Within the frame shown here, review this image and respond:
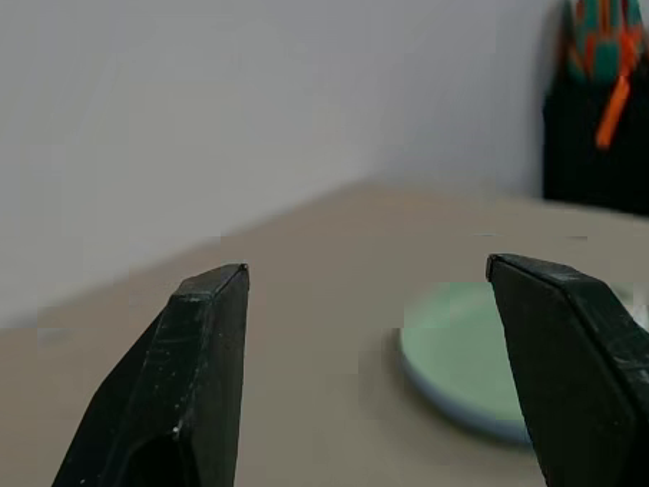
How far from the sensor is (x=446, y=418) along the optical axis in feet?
1.258

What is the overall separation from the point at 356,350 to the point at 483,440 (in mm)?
135

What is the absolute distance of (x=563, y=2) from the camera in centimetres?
121.2

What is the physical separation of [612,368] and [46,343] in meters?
0.545

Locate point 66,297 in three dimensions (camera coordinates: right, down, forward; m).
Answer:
(-0.280, 0.058, 0.606)

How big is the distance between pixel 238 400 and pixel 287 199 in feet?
2.398

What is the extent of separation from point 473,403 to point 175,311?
0.329 m

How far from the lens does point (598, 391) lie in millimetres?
69

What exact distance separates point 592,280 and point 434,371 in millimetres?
347

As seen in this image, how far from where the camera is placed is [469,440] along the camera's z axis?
1.190 ft

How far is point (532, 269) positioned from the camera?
91 millimetres

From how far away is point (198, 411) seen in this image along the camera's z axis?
0.064 metres

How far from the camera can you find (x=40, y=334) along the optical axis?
21.09 inches

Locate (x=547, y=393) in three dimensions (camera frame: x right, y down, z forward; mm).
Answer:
(32, 22, 83)

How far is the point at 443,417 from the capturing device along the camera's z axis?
15.15 inches

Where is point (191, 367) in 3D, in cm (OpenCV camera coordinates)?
(-1.6, 1.5, 6.7)

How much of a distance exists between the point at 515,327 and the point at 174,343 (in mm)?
57

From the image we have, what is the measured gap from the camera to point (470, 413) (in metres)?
0.371
